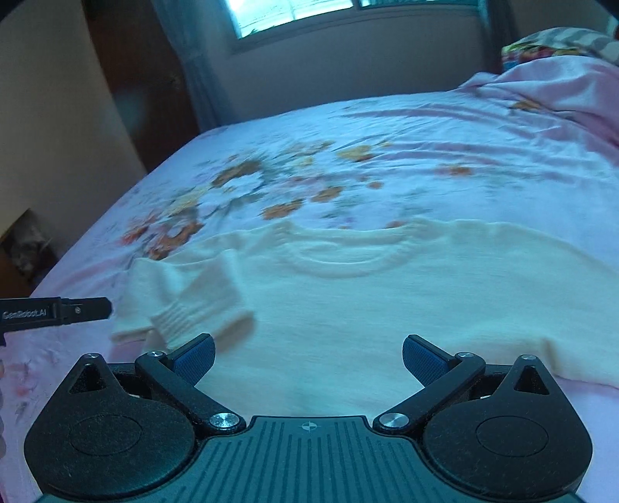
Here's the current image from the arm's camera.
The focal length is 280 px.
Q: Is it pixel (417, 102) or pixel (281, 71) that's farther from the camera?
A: I think pixel (281, 71).
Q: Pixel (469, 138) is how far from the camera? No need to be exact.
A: That's 45cm.
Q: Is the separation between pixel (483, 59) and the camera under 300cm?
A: yep
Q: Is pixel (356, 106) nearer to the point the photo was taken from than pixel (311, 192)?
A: nope
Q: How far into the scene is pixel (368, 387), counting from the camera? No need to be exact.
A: About 19cm.
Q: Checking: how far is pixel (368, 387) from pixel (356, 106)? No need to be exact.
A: Estimated: 92cm.
